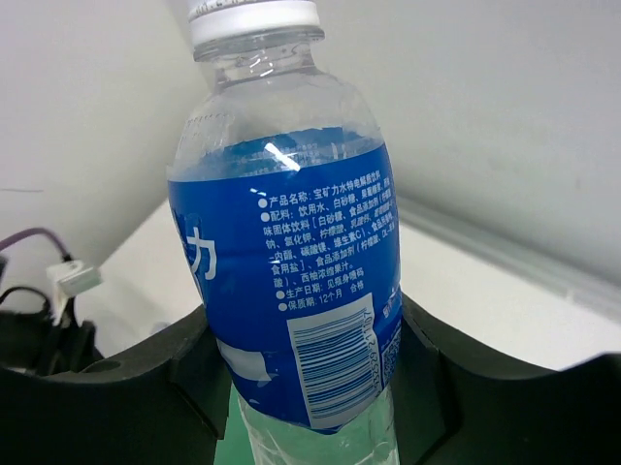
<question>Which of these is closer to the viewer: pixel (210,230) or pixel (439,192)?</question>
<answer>pixel (210,230)</answer>
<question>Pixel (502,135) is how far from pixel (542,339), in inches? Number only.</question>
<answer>11</answer>
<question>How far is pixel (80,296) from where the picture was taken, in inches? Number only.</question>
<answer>28</answer>
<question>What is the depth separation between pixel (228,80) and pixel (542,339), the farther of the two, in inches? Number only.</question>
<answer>17</answer>
